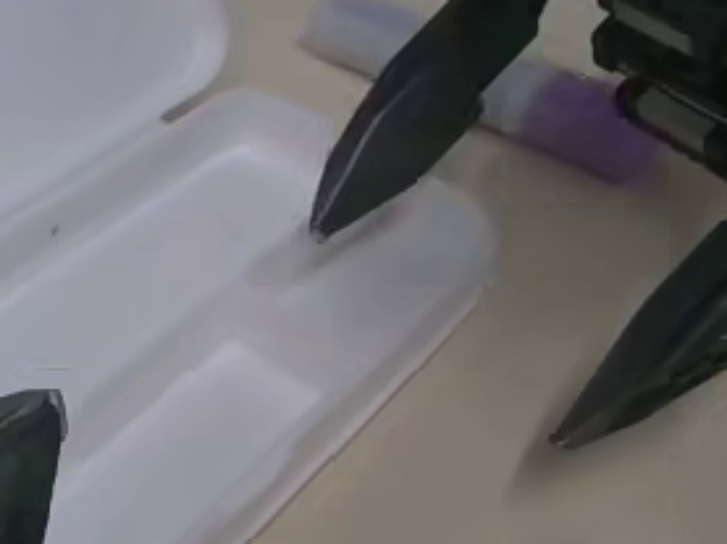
Question: Quick one: depth of the spot at (51,484)?
Answer: About 96 mm.

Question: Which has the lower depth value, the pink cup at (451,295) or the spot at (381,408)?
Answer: I don't see a pink cup.

Question: Along the viewing direction, how far away is the spot at (258,379)?
Answer: About 221 mm.

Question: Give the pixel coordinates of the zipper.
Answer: I can't spot any zipper.

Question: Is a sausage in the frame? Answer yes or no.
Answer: No.

Question: How far is the spot at (410,253) located from the lavender marker at (552,106)?
Answer: About 68 mm.

